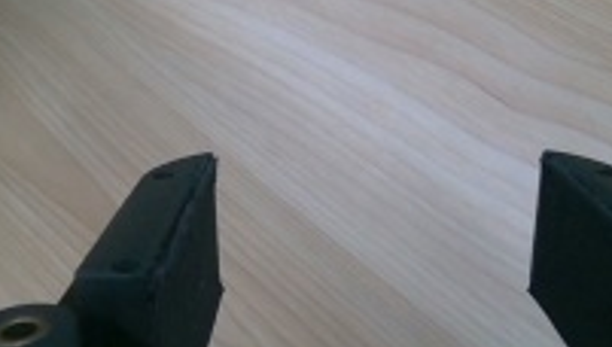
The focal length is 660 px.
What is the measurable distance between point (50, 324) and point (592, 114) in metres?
0.184

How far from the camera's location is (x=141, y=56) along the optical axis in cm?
22.9

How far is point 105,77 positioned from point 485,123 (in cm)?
12.8

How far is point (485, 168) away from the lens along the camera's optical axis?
20.0 centimetres

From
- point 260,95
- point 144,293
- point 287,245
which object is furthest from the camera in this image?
point 260,95

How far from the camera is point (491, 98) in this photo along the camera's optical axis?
0.694 ft

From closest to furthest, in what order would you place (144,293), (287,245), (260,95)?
(144,293)
(287,245)
(260,95)

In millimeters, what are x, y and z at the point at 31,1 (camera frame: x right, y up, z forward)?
(-101, 64, 244)

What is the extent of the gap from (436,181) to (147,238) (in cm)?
13.6

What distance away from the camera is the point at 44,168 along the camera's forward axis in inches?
8.33

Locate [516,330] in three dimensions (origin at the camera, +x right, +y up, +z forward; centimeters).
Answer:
(5.7, -4.2, 17.8)

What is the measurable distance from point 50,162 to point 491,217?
138 millimetres

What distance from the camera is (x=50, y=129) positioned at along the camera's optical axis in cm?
21.8

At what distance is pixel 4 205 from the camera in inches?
8.13

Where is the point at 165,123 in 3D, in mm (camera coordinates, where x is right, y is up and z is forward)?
(-45, 16, 216)

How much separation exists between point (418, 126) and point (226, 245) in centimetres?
7.0

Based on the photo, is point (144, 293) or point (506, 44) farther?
point (506, 44)

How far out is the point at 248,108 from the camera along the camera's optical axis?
0.710 ft

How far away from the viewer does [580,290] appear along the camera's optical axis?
8.9cm

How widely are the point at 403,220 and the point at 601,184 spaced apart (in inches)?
4.27

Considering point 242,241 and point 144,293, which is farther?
point 242,241

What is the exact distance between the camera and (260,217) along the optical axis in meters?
0.199
